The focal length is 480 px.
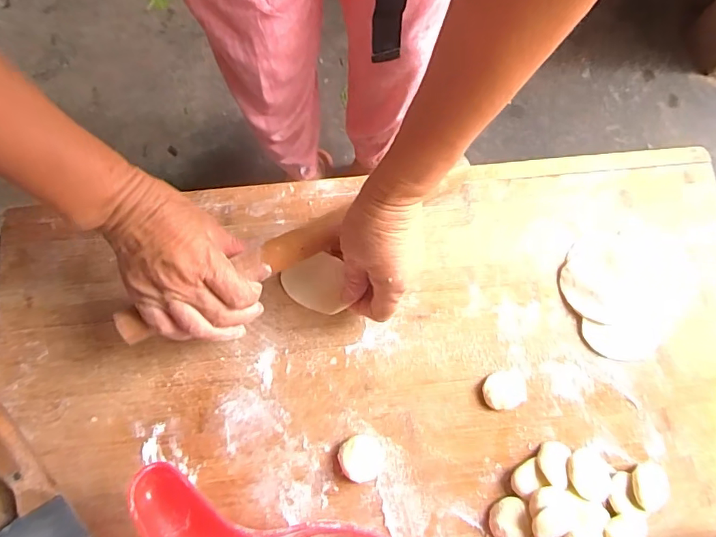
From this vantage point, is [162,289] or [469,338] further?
[469,338]

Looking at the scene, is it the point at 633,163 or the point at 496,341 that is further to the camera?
the point at 633,163

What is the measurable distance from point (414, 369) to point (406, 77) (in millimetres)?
413

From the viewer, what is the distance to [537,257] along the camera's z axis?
42.6 centimetres

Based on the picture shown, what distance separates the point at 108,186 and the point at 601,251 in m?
0.397

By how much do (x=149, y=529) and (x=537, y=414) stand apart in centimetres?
30.3

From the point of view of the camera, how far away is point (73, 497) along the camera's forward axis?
1.201 ft

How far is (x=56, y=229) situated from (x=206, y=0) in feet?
0.910

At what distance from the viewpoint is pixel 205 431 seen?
0.388 meters

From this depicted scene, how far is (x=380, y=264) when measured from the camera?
1.118ft

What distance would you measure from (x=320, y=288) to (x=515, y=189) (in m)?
0.203

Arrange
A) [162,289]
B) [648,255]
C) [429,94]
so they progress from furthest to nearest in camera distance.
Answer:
1. [648,255]
2. [162,289]
3. [429,94]

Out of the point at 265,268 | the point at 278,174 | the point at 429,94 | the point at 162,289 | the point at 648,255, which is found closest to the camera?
the point at 429,94

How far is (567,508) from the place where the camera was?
0.365 metres

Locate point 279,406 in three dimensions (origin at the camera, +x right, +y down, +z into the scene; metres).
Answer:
(-0.065, 0.114, 0.394)

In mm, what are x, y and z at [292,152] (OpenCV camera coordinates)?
(-110, -195, 801)

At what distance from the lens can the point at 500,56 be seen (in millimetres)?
233

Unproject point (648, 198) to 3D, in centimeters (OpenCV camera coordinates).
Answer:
(26.9, -6.5, 44.0)

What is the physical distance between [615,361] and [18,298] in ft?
1.685

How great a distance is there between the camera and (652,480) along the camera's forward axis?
0.380 meters

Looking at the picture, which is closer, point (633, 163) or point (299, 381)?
point (299, 381)

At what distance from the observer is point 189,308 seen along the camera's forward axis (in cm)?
33.7

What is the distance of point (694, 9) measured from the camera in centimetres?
101.2
